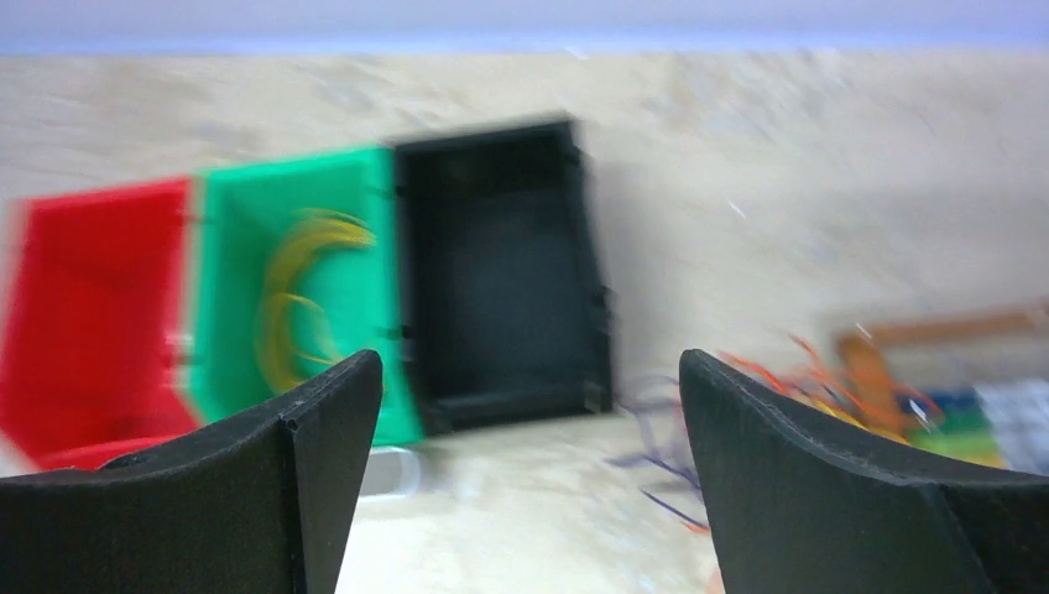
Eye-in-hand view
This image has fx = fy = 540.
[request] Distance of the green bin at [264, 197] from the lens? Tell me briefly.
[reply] Around 35.7 cm.
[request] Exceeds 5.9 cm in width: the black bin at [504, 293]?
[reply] Yes
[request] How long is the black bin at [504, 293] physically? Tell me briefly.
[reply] Maybe 17.7 cm.
